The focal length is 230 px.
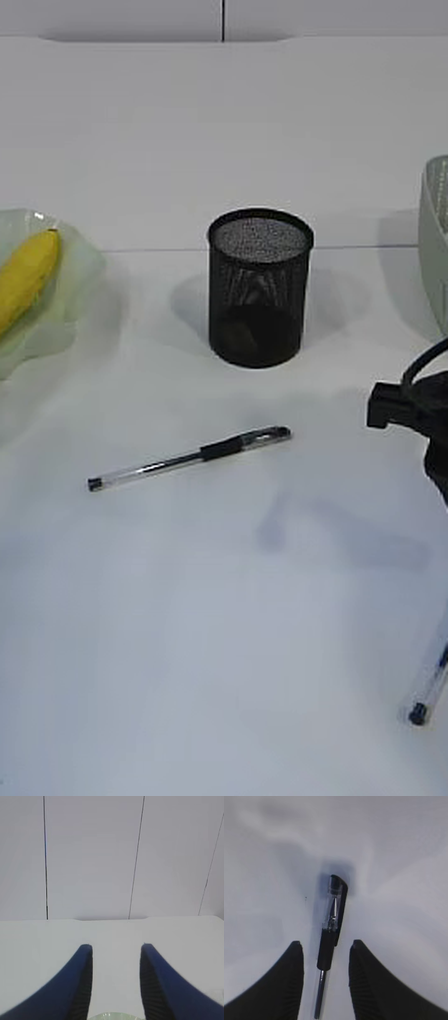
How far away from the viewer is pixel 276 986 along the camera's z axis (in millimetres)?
77

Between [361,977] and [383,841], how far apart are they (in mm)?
91

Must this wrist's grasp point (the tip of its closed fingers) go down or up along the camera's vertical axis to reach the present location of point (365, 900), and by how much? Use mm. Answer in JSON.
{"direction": "up", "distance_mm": 26}

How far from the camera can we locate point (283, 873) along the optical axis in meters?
0.145

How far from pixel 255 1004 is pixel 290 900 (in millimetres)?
92

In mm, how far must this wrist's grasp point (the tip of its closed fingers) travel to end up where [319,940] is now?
44

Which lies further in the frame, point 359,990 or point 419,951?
point 419,951

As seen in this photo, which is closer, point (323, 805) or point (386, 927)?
point (323, 805)

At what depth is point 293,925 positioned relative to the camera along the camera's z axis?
6.25 inches

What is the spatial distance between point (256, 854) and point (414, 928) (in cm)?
12.2

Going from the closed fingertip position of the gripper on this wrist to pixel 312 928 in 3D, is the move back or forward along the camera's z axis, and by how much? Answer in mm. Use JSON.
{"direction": "forward", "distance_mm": 39}

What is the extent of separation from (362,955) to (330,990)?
3.77 inches

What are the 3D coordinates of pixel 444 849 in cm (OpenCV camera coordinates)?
(7.2, -3.9, 15.4)

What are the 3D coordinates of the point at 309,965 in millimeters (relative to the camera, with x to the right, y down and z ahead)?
(-20, 42, 171)

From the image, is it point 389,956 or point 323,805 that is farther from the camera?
point 389,956

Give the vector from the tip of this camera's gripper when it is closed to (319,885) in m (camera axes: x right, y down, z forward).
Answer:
(-0.005, -0.036, 0.029)

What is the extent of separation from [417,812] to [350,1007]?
0.153 metres

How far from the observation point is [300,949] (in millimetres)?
105

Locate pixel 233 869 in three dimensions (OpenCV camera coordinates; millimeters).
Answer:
(-64, -24, 140)

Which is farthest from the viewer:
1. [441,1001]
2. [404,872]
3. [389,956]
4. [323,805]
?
[441,1001]

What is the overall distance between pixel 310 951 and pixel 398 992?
101 mm

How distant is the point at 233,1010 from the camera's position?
0.208 ft

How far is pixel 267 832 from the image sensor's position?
135mm

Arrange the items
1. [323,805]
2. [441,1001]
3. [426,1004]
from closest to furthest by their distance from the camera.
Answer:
[426,1004] < [323,805] < [441,1001]

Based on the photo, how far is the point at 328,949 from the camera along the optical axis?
0.519 feet

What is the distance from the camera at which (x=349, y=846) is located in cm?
14.5

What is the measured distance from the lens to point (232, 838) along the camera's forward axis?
0.439ft
